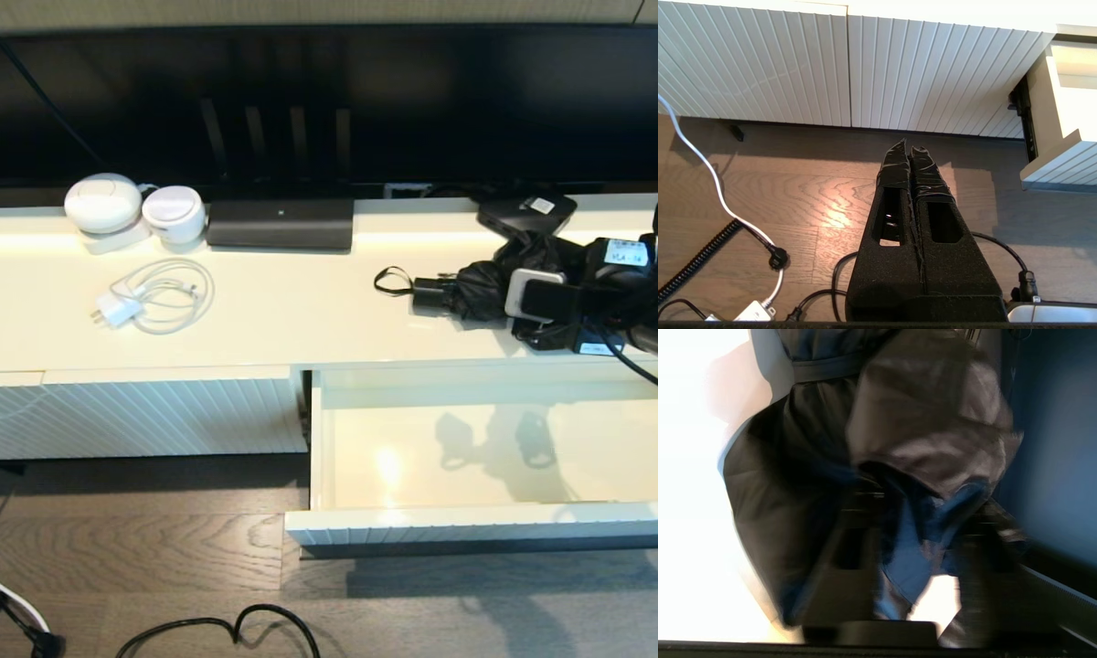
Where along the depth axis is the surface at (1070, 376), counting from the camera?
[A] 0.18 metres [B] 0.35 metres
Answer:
B
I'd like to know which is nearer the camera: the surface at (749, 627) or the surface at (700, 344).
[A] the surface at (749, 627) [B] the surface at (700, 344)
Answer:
B
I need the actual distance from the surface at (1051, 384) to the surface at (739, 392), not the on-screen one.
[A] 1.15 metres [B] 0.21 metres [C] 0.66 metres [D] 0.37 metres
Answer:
D
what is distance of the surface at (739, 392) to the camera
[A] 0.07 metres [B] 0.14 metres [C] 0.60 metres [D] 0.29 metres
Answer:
B
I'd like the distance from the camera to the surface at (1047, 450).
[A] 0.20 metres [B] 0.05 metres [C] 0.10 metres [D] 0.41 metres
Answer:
D
